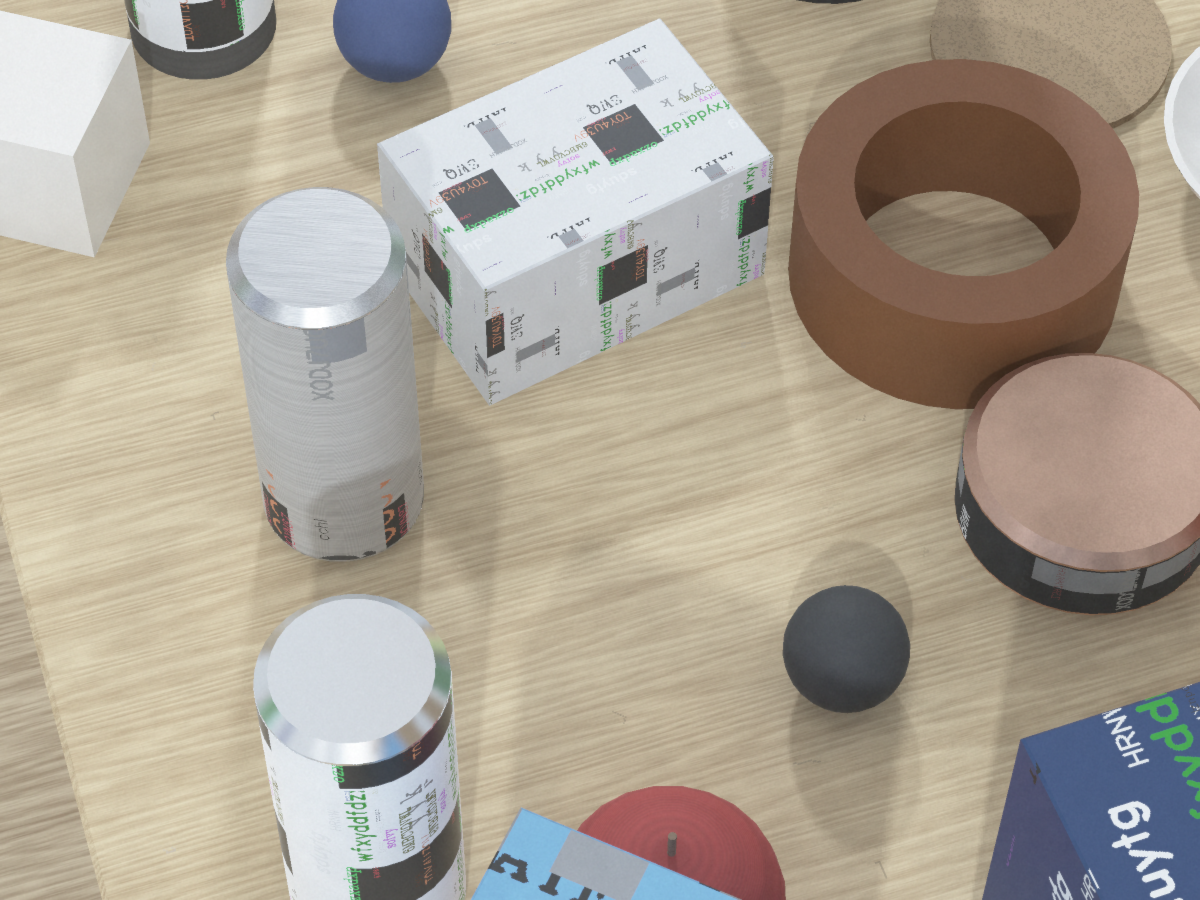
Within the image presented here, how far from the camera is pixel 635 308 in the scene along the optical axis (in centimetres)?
102.8

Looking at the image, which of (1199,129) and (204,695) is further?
(1199,129)

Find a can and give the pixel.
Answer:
[1083,483]

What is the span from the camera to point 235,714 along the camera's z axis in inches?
37.65

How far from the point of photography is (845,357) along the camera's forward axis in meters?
1.028

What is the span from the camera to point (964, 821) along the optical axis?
93.6cm

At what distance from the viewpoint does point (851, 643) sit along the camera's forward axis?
92.8 cm

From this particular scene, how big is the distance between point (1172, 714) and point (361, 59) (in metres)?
0.444

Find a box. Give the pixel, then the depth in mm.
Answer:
(577,208), 991 mm

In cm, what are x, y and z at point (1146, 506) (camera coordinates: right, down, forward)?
(17.3, 1.8, 96.1)

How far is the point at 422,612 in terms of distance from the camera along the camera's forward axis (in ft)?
3.209

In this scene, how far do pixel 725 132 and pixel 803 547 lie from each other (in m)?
0.141

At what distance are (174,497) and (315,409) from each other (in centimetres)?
10.8

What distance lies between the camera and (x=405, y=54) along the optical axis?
1080mm

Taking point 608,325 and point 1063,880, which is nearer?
point 1063,880

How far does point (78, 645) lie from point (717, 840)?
0.762ft

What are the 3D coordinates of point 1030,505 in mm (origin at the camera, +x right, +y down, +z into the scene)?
(136, 18, 961)

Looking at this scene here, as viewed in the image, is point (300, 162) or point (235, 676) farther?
point (300, 162)

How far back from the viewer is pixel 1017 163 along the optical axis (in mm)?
1056
